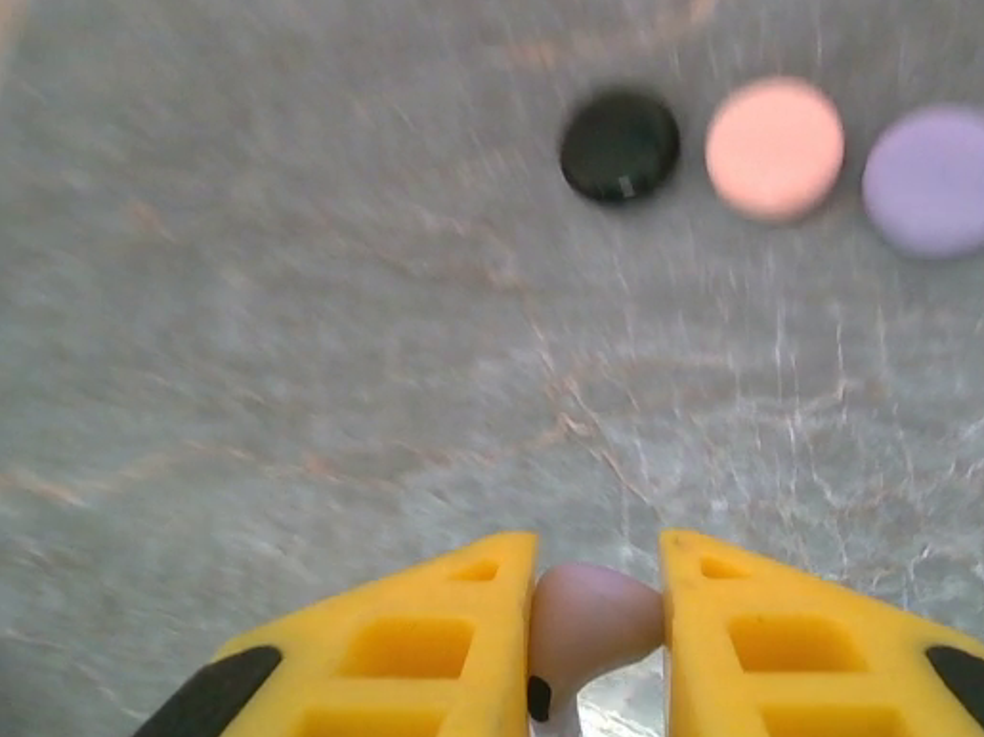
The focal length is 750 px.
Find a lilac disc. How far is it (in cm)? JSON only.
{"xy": [942, 178], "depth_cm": 24.5}
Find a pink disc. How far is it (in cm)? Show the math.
Location: (774, 147)
Opposite edges: (774, 77), (774, 218)
Size in the image = 218 - 77 = 141 px
Real size: about 5.2 cm
Depth = focal length * real size / size in the image = 750 * 5.2 / 141 = 27.7 cm
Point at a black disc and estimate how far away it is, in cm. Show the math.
Location: (620, 146)
Opposite edges: (560, 146), (679, 146)
Size in the image = 679 - 560 = 119 px
Real size: about 4.7 cm
Depth = focal length * real size / size in the image = 750 * 4.7 / 119 = 29.6 cm
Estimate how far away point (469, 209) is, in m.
0.328
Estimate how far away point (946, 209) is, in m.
0.243
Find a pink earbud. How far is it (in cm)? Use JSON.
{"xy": [597, 615], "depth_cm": 8.4}
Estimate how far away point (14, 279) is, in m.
0.429
